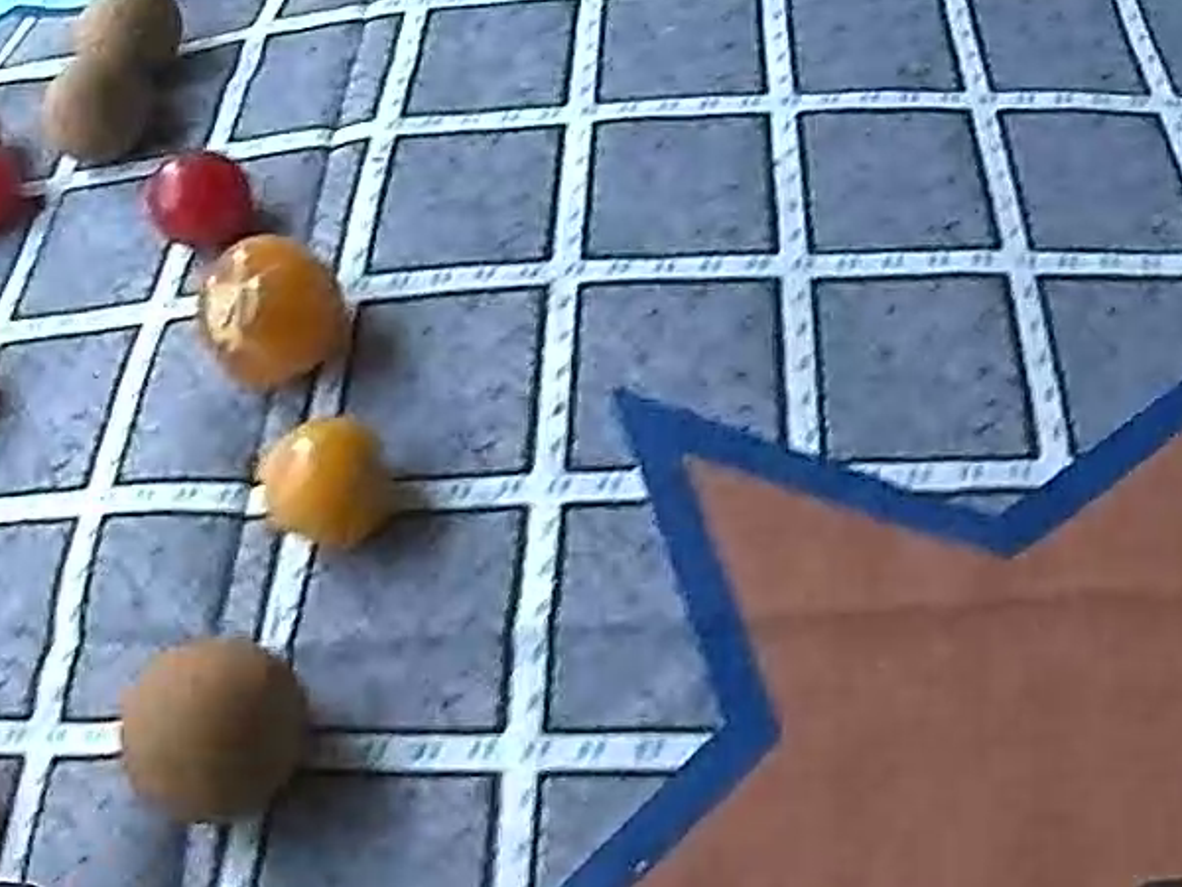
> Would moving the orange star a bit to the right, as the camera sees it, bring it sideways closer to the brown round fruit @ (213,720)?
No
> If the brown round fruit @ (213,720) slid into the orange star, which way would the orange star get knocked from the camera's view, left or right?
Right
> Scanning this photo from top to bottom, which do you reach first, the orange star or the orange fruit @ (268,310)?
The orange fruit
